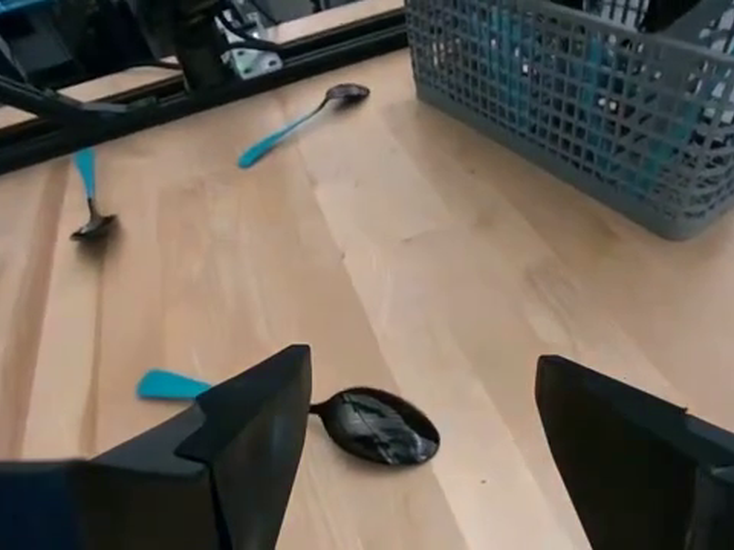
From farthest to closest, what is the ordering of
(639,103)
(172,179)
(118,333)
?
(172,179), (118,333), (639,103)

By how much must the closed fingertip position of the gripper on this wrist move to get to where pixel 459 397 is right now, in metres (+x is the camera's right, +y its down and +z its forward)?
(0.040, 0.052, 0.177)

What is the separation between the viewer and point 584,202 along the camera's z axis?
37.3 cm

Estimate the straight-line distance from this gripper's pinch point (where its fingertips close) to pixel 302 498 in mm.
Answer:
191

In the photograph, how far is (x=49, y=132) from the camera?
57.1 cm

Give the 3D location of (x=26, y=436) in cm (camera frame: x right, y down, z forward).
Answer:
(-21.7, 10.3, 32.0)

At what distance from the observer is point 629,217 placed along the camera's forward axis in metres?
0.353

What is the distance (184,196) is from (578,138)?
0.345m

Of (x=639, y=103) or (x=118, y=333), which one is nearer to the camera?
(x=639, y=103)

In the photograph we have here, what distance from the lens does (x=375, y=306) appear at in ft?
1.121

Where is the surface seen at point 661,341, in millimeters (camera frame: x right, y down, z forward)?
(175, 39, 286)

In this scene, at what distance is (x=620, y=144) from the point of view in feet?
1.087

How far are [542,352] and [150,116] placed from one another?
1.618ft

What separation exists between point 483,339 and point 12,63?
2.737 meters

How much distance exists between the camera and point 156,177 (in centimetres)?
49.7

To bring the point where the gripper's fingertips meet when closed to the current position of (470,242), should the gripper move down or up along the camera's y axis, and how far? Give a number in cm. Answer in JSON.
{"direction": "up", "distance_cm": 4.3}

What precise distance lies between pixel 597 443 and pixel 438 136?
41.4 centimetres

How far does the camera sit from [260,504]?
0.075 m

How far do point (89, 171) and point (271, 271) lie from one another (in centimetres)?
28.0

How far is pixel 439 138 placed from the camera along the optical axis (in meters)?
0.460

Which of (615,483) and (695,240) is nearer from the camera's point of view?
(615,483)

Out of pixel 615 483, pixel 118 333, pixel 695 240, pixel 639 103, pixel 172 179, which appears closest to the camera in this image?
pixel 615 483

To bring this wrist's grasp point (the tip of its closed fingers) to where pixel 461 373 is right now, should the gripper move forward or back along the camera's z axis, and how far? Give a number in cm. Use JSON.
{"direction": "forward", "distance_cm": 18.8}

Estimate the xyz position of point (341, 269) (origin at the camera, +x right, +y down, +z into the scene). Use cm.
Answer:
(-1.8, -0.4, 37.1)

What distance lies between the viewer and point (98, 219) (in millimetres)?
457

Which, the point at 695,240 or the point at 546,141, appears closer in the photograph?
the point at 695,240

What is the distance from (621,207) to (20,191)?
57.5cm
